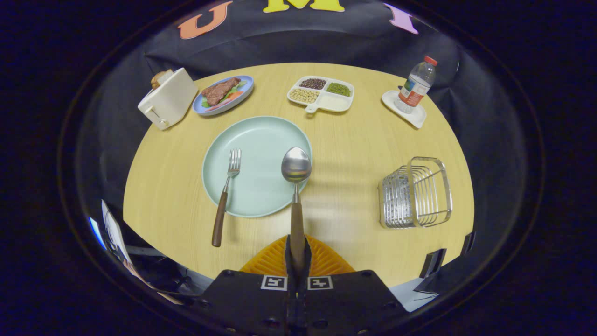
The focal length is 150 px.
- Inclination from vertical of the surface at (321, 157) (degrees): 90°
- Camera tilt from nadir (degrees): 23°
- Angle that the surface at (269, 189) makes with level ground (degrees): 3°
